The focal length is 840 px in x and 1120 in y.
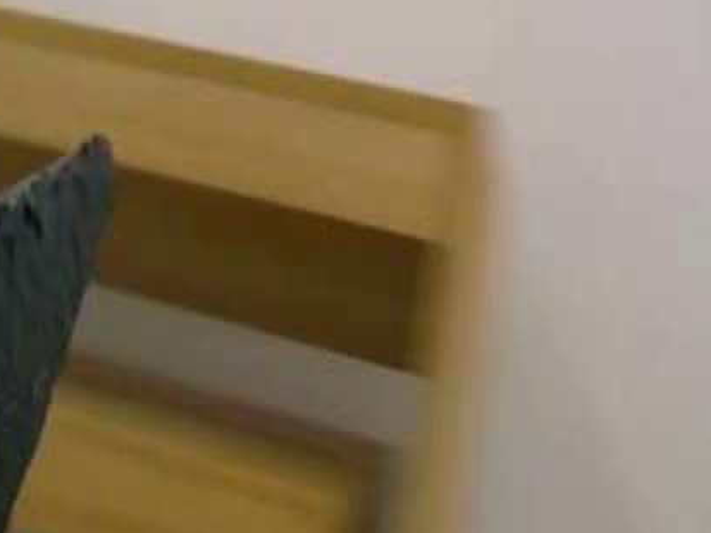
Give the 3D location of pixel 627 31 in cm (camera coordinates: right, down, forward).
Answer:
(37.3, -24.1, 112.0)

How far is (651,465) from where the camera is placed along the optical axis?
1.104 meters

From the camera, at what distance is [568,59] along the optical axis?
1.136 m

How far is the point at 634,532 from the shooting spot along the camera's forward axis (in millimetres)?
1108

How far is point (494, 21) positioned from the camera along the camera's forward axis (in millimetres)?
1159

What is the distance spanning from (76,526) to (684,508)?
75.2cm

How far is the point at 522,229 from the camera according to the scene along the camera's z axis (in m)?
1.145

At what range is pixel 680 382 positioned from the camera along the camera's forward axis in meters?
1.097

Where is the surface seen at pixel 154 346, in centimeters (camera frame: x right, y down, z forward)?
(-29.8, 8.7, 128.8)

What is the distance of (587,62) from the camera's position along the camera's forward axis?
113.0 cm

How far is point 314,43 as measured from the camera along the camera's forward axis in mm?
1206

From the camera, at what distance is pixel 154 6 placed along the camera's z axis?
1.280m

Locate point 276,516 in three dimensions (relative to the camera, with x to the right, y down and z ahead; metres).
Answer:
(-0.064, 0.154, 0.717)

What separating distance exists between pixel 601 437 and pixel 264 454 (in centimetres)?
56.8
